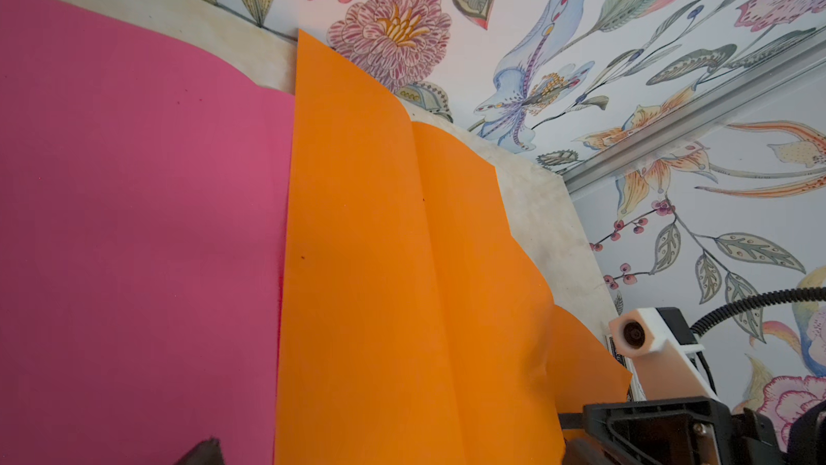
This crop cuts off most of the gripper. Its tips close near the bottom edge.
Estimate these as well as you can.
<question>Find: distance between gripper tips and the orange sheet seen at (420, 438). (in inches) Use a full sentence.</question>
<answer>The separation between the fingertips and the orange sheet seen at (420, 438) measures 3.1 inches.</answer>
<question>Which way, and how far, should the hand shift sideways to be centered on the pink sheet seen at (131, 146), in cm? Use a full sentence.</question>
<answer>The TCP must translate sideways to align with the pink sheet seen at (131, 146), by 9.5 centimetres left.</answer>
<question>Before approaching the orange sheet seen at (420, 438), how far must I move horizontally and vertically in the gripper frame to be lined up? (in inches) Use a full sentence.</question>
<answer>In the tool frame, pointing the fingers straight at the orange sheet seen at (420, 438) calls for a shift of 0.5 inches right and 2.3 inches down.</answer>
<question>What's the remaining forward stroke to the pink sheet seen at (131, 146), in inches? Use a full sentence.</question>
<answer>Along the tool axis, the pink sheet seen at (131, 146) sits beyond the tool tip by 2.7 inches.</answer>
